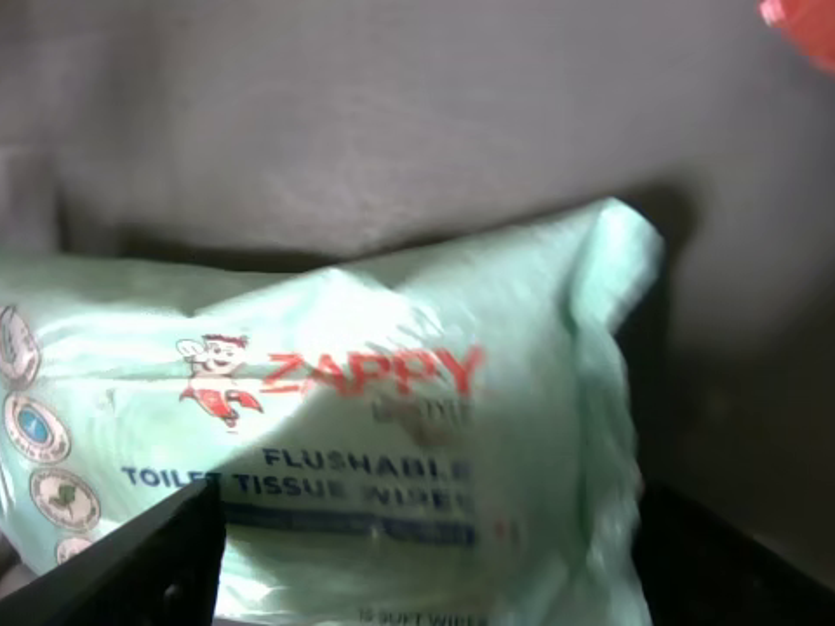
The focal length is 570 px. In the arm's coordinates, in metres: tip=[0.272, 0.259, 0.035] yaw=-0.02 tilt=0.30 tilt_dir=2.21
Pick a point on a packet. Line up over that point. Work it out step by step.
Packet: at (390, 392)
Spot straight below the gripper: (418, 513)
Error right in the picture ≈ -0.002 m
Error up in the picture ≈ 0.026 m
Picture right, in the arm's axes = (cos(yaw), sin(yaw)) = (cos(-0.02), sin(-0.02)) = (1.000, -0.020)
Picture up, in the arm's axes = (-sin(yaw), cos(yaw)) = (0.020, 1.000)
Move = error right · picture right + error up · picture up = -0.002 · (1.000, -0.020) + 0.026 · (0.020, 1.000) = (-0.001, 0.026) m
Goal = tip + move = (0.272, 0.259) + (-0.001, 0.026) = (0.271, 0.285) m
Length of the move = √((-0.001)² + 0.026²) = 0.026 m
Lined up before moving (within 0.02 m)? 0.026 ≥ 0.02, so no
